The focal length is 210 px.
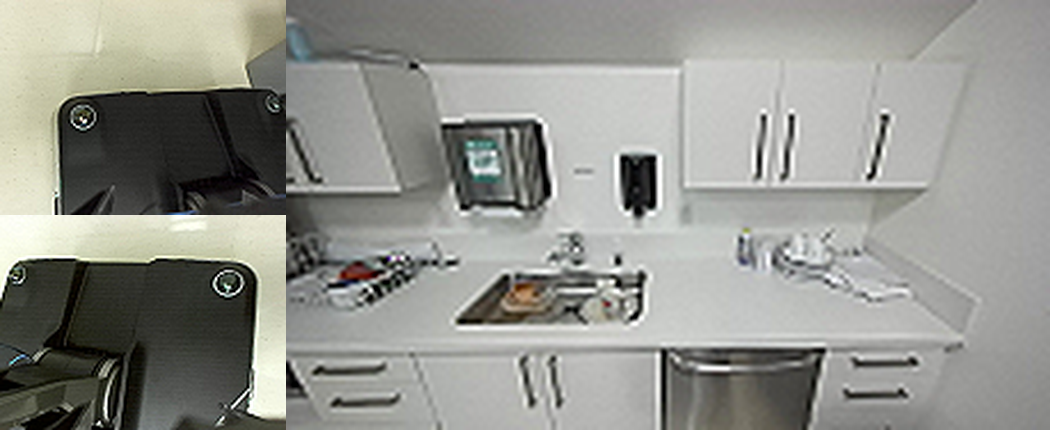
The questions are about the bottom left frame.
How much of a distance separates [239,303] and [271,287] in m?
0.332

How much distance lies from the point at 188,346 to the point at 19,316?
447 millimetres

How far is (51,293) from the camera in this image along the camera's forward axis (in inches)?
20.78

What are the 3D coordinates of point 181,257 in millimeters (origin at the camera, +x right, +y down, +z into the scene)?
(137, -232, 743)

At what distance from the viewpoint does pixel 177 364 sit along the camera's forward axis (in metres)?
0.414

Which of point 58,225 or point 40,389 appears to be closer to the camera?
point 40,389

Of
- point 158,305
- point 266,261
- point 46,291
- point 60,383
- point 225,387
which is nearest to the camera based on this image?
point 60,383

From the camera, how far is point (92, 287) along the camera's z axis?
0.546m

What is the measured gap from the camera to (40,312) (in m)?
0.524

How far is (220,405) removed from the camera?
1.264 ft

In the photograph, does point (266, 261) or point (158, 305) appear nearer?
point (158, 305)

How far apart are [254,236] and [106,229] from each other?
0.536 meters

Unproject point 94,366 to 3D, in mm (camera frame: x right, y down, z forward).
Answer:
(-86, 80, 367)

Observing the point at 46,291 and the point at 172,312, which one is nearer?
the point at 172,312

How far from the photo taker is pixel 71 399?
0.938 feet

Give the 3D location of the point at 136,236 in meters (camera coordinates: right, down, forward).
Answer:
(-0.027, -0.331, 0.793)

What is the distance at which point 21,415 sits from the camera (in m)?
0.193

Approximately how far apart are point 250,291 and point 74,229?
0.751 meters

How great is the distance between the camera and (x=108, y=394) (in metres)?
0.355

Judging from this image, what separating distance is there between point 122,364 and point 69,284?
263 millimetres

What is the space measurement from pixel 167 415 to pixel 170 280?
274 mm

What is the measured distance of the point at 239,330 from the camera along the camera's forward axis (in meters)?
0.405

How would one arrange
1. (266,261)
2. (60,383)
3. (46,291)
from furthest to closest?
(266,261)
(46,291)
(60,383)
